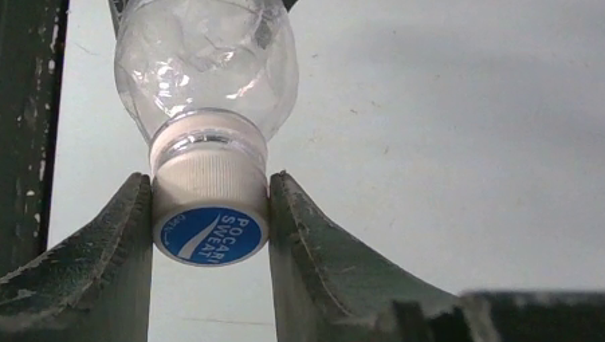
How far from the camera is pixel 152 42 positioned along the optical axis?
0.16 m

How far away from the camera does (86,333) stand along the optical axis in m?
0.07

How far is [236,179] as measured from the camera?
0.449 feet

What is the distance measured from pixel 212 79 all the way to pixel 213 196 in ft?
0.14

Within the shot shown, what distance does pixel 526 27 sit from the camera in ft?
1.62

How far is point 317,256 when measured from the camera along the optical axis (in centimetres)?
9.3

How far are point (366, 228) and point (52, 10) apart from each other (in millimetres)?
284

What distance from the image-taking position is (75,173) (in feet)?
1.28

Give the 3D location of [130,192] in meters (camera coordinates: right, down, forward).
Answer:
(-0.038, 0.005, 0.125)

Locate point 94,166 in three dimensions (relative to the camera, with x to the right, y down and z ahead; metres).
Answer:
(-0.148, -0.002, 0.395)

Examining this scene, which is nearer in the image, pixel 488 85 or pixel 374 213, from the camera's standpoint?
pixel 374 213

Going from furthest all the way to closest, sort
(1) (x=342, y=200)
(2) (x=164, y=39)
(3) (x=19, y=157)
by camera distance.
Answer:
(1) (x=342, y=200) → (3) (x=19, y=157) → (2) (x=164, y=39)

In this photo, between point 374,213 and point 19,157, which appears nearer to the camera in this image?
point 19,157

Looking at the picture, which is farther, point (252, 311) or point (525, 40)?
point (525, 40)

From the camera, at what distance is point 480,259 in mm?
446

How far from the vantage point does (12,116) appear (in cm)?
38.6

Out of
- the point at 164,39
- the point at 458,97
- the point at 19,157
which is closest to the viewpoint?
the point at 164,39

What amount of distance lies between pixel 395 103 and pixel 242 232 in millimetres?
332

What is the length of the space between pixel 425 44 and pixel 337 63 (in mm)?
75

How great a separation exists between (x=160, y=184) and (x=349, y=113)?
0.32m

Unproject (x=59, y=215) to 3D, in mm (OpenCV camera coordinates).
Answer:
(-168, 31, 384)

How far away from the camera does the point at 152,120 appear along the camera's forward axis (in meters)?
0.16

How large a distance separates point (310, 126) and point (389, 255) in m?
0.11
